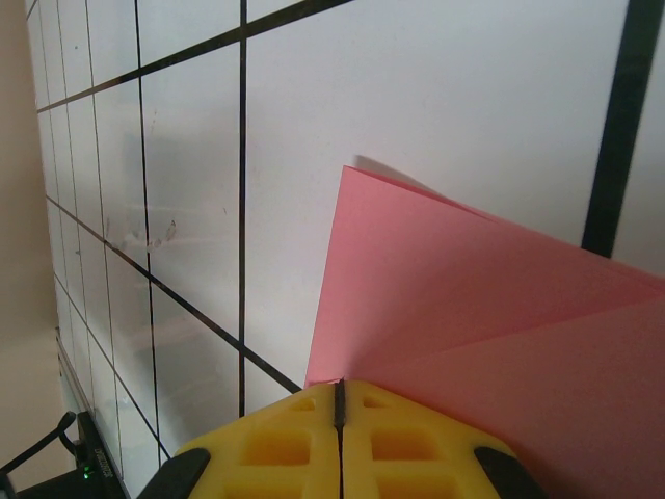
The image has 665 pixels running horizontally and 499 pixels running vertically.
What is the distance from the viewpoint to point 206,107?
0.468 feet

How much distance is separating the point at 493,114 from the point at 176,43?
13.8 cm

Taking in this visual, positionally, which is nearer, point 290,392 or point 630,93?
point 630,93

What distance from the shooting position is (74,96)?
1.032 ft

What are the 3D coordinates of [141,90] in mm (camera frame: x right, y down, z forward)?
(-90, -77, 192)

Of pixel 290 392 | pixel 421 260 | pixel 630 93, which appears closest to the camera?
pixel 630 93

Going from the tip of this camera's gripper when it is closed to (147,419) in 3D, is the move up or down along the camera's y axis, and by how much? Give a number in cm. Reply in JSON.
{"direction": "down", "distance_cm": 6.8}

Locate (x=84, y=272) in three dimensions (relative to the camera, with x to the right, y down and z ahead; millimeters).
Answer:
(-219, 17, 360)

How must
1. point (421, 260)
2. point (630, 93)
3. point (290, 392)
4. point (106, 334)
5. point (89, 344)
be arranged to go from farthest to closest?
point (89, 344), point (106, 334), point (290, 392), point (421, 260), point (630, 93)

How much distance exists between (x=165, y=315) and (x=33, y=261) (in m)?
0.468

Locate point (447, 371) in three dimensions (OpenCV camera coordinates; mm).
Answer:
(21, 21, 73)

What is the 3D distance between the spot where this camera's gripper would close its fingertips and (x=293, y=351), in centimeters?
2.9

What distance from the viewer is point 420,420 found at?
0.071 meters

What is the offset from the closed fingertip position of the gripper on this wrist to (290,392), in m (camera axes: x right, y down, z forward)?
(-0.014, 0.007, 0.028)

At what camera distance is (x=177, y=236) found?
17.7 cm

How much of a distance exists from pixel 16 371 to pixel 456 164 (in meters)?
0.705

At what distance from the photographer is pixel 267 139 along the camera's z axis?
11.5 centimetres

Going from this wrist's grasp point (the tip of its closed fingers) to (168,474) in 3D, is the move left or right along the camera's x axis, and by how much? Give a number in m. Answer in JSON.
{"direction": "left", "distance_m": 0.025}

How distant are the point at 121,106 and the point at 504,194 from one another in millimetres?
223

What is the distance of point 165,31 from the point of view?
16.3 cm

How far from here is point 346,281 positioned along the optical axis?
3.68 inches

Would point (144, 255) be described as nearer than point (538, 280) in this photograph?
No

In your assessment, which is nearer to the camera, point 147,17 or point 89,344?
point 147,17

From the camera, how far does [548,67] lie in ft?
0.191

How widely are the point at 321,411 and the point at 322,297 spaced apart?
32 millimetres

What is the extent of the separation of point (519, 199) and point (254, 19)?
0.300ft

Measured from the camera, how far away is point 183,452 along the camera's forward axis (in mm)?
64
